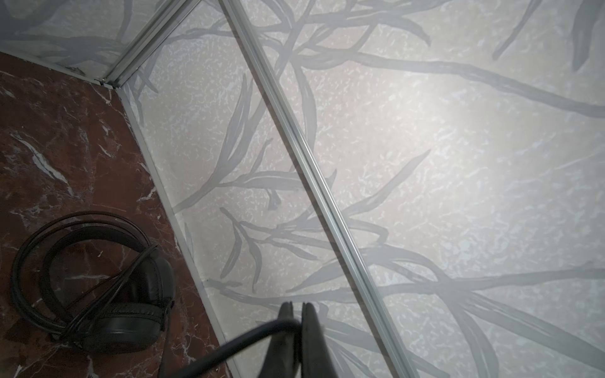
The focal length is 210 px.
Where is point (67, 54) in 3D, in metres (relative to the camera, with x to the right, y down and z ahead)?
(-0.548, -0.310, 0.514)

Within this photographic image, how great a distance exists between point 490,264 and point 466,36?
368mm

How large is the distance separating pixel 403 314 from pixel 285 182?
34.8 centimetres

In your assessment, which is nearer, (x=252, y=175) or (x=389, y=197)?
(x=389, y=197)

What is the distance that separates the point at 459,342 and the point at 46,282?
67.7cm

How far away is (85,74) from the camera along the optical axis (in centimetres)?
56.7

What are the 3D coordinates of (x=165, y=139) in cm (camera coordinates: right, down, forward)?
(-35.5, -13.2, 58.6)

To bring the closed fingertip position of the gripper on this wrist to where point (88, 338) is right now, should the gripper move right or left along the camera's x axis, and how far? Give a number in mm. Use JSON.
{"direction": "left", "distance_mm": 282}

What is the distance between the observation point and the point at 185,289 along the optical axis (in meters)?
0.502

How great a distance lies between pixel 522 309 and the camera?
0.359 metres

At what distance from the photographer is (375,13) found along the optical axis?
0.403 metres

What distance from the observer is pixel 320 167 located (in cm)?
45.7

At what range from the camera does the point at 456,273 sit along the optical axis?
38.8cm

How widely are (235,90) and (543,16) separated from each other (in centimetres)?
55.3

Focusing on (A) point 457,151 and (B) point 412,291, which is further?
(B) point 412,291

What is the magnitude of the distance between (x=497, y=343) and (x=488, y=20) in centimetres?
51.5

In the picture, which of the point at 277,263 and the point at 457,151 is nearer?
the point at 457,151

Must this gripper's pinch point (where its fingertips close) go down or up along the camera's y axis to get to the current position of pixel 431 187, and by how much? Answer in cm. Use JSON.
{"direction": "up", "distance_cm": 5.5}

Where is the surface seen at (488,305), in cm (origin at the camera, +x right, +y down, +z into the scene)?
(34.2, 18.9, 37.5)

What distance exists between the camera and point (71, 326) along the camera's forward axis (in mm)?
285

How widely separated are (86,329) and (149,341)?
0.268 ft

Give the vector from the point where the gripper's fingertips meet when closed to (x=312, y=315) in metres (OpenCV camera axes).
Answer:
(0.008, -0.005, -0.013)

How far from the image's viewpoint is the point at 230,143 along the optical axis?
524 mm

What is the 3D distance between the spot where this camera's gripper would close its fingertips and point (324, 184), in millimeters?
340

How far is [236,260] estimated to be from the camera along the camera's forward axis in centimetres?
53.8

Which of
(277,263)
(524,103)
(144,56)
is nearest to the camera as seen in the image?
(524,103)

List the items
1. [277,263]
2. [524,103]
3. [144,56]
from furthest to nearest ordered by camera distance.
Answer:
[144,56], [277,263], [524,103]
